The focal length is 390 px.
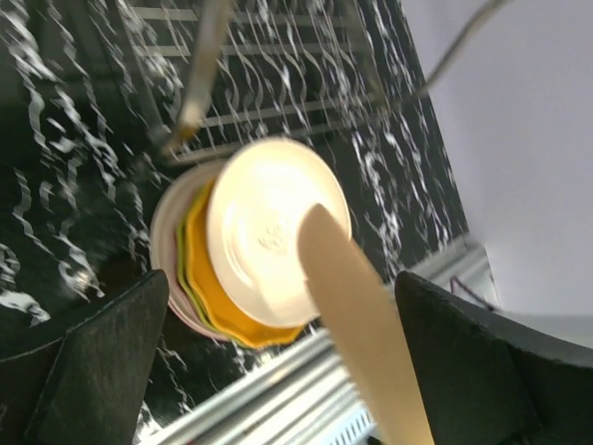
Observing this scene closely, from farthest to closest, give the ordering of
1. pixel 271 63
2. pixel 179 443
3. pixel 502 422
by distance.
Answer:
1. pixel 271 63
2. pixel 179 443
3. pixel 502 422

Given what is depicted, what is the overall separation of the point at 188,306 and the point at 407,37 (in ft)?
2.322

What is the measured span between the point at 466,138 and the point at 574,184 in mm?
212

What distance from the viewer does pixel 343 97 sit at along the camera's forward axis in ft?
2.127

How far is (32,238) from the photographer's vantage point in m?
0.348

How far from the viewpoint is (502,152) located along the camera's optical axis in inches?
30.49

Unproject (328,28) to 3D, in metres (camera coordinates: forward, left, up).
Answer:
(0.651, -0.054, 0.324)

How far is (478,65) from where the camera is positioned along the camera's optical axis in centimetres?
75.9

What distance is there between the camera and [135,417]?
11.5 cm

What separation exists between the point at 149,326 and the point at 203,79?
0.201 meters

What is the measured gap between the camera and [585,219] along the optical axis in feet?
2.328

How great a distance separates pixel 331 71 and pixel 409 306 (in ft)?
1.896

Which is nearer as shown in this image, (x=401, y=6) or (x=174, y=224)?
(x=174, y=224)

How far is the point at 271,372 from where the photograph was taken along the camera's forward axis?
1.584ft

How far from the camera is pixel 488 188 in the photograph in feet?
2.665

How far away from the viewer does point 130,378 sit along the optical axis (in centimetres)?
10.9

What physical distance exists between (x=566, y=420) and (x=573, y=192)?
2.628 feet

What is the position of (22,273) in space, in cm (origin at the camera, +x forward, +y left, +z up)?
(33.9, 24.5, -4.6)

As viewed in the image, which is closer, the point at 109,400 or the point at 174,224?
the point at 109,400

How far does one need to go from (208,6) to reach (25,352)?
0.744 feet

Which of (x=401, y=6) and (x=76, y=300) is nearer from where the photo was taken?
(x=76, y=300)

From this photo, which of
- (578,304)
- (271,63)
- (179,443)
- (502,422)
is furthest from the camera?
(578,304)

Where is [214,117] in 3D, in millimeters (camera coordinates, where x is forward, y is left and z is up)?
(487, 103, 132)
